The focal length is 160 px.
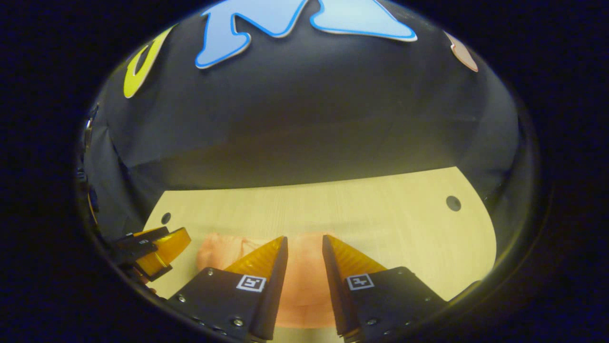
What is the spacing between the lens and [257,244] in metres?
0.28

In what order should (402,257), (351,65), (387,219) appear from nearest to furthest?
(351,65) < (402,257) < (387,219)

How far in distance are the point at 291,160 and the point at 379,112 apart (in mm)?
209

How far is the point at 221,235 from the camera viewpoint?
302 mm

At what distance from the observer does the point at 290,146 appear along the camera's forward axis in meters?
0.29

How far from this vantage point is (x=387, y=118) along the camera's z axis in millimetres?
237

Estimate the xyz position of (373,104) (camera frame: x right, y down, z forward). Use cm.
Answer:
(11.8, -13.9, 21.9)

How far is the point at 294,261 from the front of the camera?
0.830 feet

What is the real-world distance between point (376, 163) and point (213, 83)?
389mm

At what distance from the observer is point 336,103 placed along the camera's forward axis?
0.22m

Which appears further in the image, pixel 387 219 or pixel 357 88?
pixel 387 219

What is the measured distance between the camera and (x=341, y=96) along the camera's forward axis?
213 millimetres

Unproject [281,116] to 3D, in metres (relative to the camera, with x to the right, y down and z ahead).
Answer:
(-0.041, -0.115, 0.242)

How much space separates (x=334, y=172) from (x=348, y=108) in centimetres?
17.6

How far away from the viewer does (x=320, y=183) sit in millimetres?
418

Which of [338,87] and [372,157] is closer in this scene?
[338,87]

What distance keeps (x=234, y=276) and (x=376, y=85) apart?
0.31 metres

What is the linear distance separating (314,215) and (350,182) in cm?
14.7

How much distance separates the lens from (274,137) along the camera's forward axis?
0.28 meters

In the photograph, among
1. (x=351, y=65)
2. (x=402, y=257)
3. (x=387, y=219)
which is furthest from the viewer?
(x=387, y=219)

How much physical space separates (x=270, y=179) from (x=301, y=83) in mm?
260

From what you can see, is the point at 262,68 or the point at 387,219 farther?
the point at 387,219

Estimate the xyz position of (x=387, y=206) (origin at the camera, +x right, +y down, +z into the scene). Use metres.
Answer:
(0.200, 0.087, 0.329)
